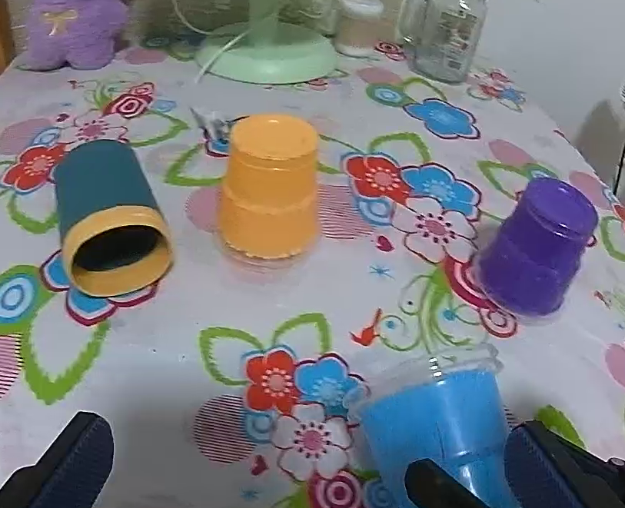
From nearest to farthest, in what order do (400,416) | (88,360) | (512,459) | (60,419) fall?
(512,459) → (400,416) → (60,419) → (88,360)

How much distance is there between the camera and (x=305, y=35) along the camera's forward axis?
569mm

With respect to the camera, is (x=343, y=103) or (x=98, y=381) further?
(x=343, y=103)

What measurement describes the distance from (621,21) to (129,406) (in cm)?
95.5

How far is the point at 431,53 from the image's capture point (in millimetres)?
553

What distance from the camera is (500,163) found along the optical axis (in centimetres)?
44.5

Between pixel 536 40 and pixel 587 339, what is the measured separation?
0.608 metres

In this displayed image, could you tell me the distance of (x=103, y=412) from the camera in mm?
224

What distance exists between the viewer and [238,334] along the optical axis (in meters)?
0.271

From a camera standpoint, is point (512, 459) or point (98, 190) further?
point (98, 190)

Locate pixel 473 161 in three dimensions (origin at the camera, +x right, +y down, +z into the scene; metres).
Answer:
(0.158, -0.091, 0.439)

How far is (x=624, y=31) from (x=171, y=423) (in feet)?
3.133

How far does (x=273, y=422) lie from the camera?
23.4 centimetres

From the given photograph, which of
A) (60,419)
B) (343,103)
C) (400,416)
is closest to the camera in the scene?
(400,416)

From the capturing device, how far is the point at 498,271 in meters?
0.298

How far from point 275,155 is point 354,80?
321 millimetres

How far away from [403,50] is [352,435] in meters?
0.578

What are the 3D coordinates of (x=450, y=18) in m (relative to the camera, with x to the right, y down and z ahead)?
(0.170, -0.291, 0.514)

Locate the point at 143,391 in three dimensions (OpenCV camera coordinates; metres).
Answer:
(-0.091, 0.074, 0.236)

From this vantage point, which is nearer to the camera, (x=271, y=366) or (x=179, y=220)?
(x=271, y=366)

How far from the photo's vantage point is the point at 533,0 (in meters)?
0.634

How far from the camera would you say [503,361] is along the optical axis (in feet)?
0.908

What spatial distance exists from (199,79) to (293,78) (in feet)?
0.347
